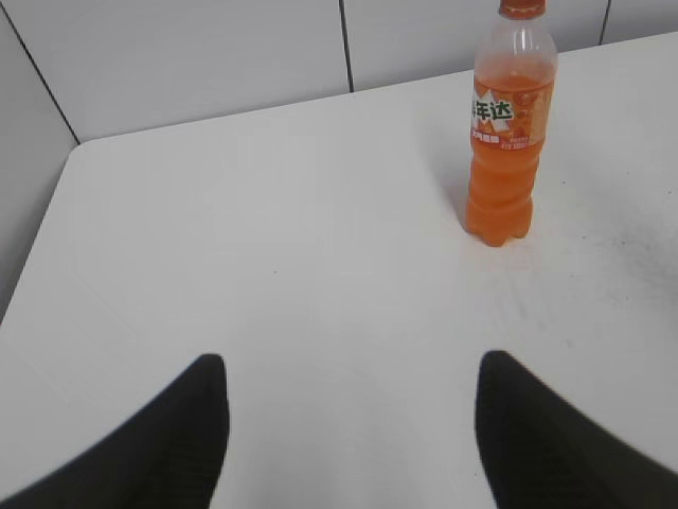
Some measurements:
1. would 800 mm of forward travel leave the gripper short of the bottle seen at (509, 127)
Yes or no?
No
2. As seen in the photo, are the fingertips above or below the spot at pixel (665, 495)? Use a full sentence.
The fingertips appear above the spot at pixel (665, 495) in the photo.
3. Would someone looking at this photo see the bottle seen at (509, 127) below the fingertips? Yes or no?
No.
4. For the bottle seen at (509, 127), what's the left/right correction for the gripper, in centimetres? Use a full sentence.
To line the gripper up with the bottle seen at (509, 127), it needs to move 12.5 cm right.
